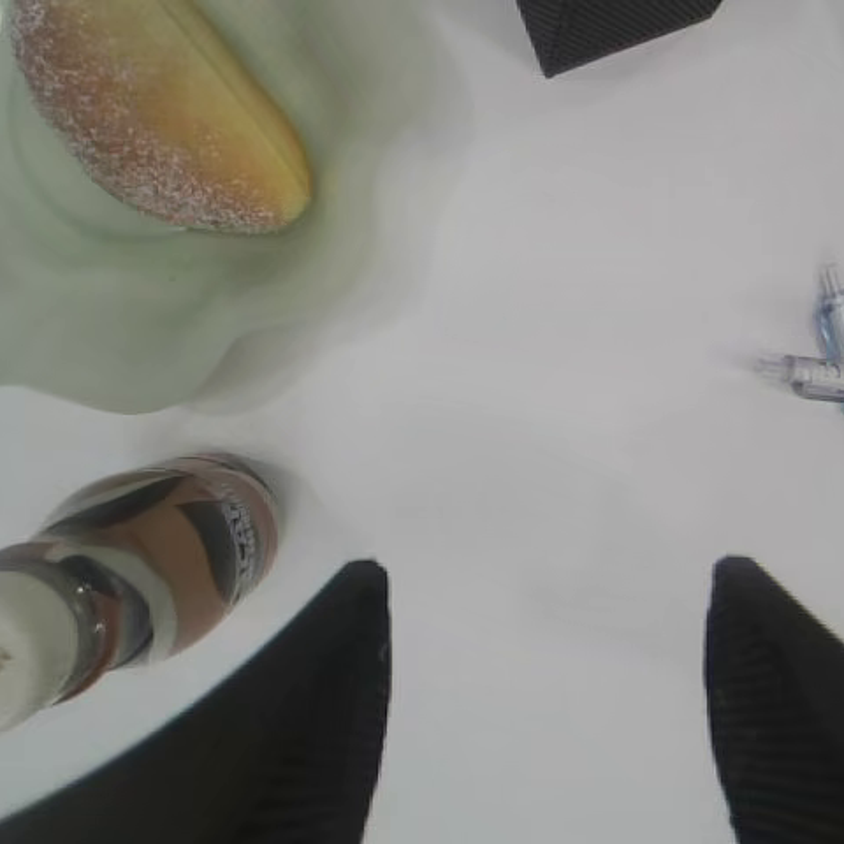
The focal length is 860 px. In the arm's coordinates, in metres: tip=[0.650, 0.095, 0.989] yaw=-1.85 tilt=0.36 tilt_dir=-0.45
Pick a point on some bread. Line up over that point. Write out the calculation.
Bread: at (153, 104)
Spot straight below the gripper: (505, 466)
Error right in the picture: about -0.111 m
Error up in the picture: about 0.117 m
Picture right, in the arm's axes = (cos(yaw), sin(yaw)) = (cos(-1.85), sin(-1.85)) = (-0.276, -0.961)
Picture up, in the arm's axes = (-sin(yaw), cos(yaw)) = (0.961, -0.276)
Move = error right * picture right + error up * picture up = -0.111 * (-0.276, -0.961) + 0.117 * (0.961, -0.276) = (0.143, 0.074) m
New position = tip + move = (0.650, 0.095) + (0.143, 0.074) = (0.793, 0.169) m
Length of the move = sqrt(0.143^2 + 0.074^2) = 0.161 m
Already lined up (within 0.02 m)? 0.161 >= 0.02, so no
